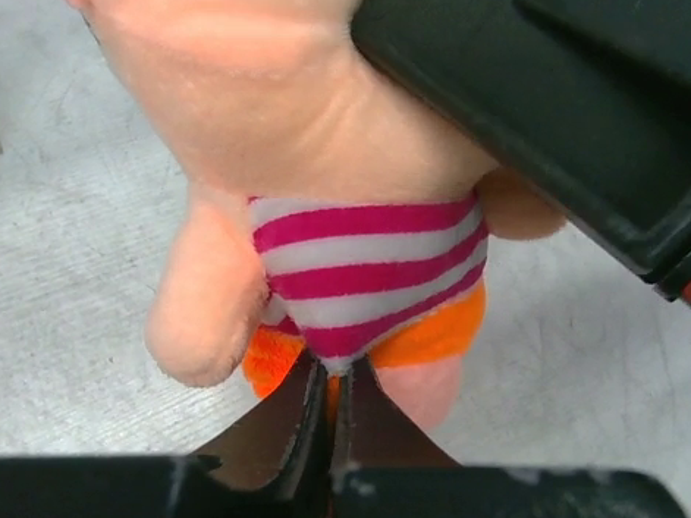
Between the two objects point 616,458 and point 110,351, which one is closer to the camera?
point 110,351

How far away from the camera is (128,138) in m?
0.340

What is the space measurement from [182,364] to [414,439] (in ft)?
0.173

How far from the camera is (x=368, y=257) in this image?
11.8 centimetres

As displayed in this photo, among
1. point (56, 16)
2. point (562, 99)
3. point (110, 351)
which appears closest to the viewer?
point (562, 99)

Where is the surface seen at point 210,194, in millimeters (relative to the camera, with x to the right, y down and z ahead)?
(-27, -13, 119)

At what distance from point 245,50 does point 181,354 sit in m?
0.058

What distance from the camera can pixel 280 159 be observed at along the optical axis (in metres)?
0.109

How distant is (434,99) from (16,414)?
10.69 inches

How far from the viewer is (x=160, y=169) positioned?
0.336 metres

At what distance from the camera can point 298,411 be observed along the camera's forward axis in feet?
0.313

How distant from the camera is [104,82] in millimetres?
348

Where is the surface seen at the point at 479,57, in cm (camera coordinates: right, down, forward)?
(2.3, -3.5, 10.1)

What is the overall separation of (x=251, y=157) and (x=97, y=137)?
0.265 metres

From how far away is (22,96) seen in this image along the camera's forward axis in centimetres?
33.7

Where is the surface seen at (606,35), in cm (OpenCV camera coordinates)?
(4.1, -3.5, 9.0)

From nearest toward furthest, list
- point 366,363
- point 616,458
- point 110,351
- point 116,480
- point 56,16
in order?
point 116,480, point 366,363, point 110,351, point 616,458, point 56,16

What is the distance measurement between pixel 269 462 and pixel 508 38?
0.258ft

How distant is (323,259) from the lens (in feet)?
0.389

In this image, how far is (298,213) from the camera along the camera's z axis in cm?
11.6

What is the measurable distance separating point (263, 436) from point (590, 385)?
30.1 centimetres

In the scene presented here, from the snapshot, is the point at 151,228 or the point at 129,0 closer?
the point at 129,0

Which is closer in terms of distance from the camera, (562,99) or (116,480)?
(116,480)
